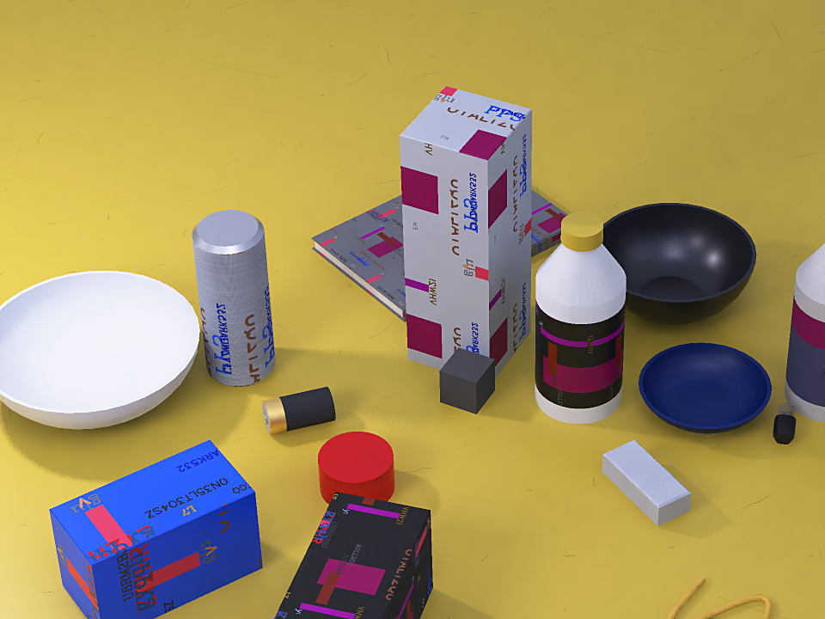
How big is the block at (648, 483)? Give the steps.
True size ≈ 6.9 cm
Edge pixels: (613, 449), (680, 515)
Size in pixels = √((680 − 613)² + (515 − 449)²) = 94 px
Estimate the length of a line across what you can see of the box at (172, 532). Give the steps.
True size ≈ 14.8 cm
Edge pixels: (62, 581), (255, 496)
Size in pixels = √((255 − 62)² + (581 − 496)²) = 211 px
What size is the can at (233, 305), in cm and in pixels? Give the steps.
True size ≈ 13.9 cm
Edge pixels: (225, 210), (241, 386)
Size in pixels = √((241 − 225)² + (386 − 210)²) = 177 px
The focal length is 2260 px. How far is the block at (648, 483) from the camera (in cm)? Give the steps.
Distance from the camera = focal length × true size / size in pixels = 2260 × 6.9 / 94 = 165.9 cm
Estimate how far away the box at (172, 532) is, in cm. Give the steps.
Distance from the camera = focal length × true size / size in pixels = 2260 × 14.8 / 211 = 158.5 cm
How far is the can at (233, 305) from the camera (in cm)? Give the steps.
Distance from the camera = focal length × true size / size in pixels = 2260 × 13.9 / 177 = 177.5 cm
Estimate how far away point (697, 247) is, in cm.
181.0
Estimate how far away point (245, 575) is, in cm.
156.3
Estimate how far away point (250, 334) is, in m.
1.69
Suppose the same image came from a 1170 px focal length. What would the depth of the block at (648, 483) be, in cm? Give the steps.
Distance from the camera = focal length × true size / size in pixels = 1170 × 6.9 / 94 = 85.9 cm
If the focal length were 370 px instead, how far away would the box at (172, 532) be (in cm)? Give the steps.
Distance from the camera = focal length × true size / size in pixels = 370 × 14.8 / 211 = 26.0 cm
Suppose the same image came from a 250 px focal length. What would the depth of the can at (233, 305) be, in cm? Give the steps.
Distance from the camera = focal length × true size / size in pixels = 250 × 13.9 / 177 = 19.6 cm
